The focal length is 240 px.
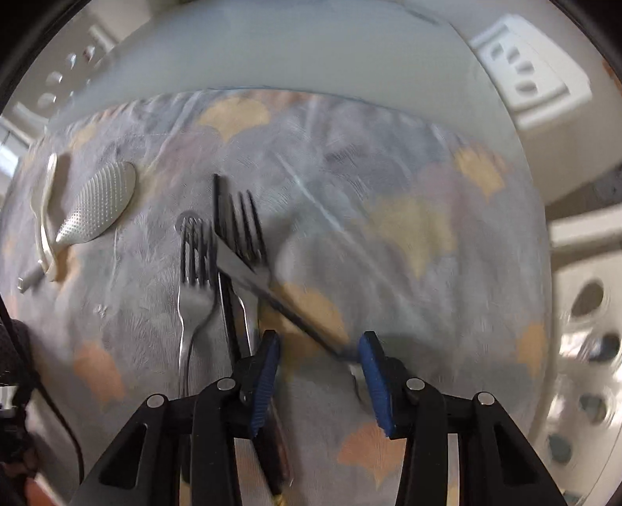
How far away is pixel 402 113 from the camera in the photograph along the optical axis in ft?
0.57

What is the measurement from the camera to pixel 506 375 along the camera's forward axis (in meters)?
0.12

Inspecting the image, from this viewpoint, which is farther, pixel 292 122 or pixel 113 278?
pixel 292 122

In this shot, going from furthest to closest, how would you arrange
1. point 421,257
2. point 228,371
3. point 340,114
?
point 340,114 → point 421,257 → point 228,371

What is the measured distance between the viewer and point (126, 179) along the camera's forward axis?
14.5 centimetres

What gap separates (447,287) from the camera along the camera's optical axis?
0.449ft

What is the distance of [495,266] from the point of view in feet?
0.47

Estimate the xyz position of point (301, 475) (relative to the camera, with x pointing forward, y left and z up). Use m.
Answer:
(0.102, 0.006, -0.134)

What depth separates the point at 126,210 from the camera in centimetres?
13.9

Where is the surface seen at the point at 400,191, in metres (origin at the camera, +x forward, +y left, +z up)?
(0.151, -0.059, 0.042)

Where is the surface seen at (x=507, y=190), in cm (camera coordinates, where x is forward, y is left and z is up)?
(16.2, -17.7, 6.3)

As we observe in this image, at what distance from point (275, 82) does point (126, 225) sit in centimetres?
17.2

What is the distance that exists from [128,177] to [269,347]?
169 millimetres

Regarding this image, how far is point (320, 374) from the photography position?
0.12m

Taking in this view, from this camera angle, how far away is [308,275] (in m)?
0.14

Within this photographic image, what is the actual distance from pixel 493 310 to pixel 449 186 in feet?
0.32

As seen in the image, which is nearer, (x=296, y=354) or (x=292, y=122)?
(x=296, y=354)

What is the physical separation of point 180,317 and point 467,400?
14.7 centimetres

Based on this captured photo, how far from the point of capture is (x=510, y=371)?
123 mm

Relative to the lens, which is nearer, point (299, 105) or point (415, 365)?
point (415, 365)

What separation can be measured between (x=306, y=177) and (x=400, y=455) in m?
0.19

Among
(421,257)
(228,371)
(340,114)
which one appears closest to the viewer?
(228,371)

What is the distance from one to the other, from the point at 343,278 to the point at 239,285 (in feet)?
0.19
